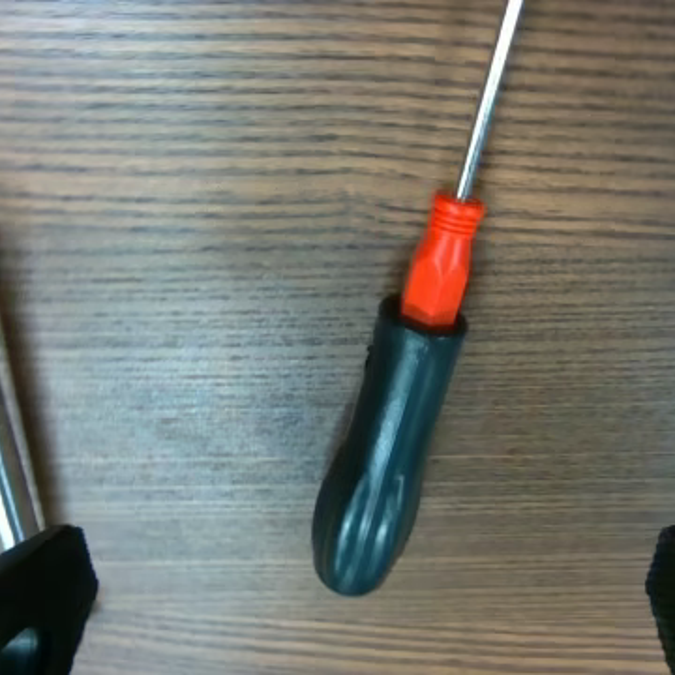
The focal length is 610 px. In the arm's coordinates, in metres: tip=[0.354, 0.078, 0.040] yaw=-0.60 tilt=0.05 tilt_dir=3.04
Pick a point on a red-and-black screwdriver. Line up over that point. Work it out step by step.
Red-and-black screwdriver: pixel (368, 497)
Spot straight below the gripper: (380, 424)
Error right in the picture ~ -0.002 m
Error up in the picture ~ -0.018 m
Picture right, in the arm's axes = (cos(yaw), sin(yaw)) = (cos(-0.60), sin(-0.60)) = (0.825, -0.565)
Picture up, in the arm's axes = (-sin(yaw), cos(yaw)) = (0.565, 0.825)
Move = error right * picture right + error up * picture up = -0.002 * (0.825, -0.565) + (-0.018) * (0.565, 0.825) = (-0.012, -0.014) m
Target = tip + move = (0.354, 0.078) + (-0.012, -0.014) = (0.342, 0.064) m
Length of the move = sqrt((-0.012)**2 + (-0.014)**2) = 0.018 m
Lined up before moving (within 0.02 m)? 0.018 < 0.02, so yes
